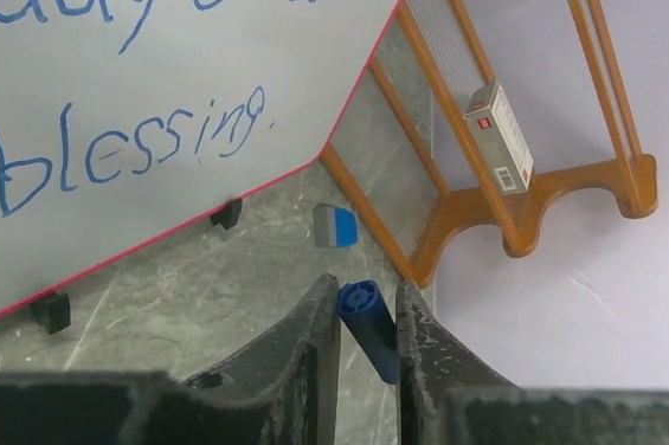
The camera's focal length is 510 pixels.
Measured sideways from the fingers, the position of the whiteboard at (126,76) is 0.124 m to the left.
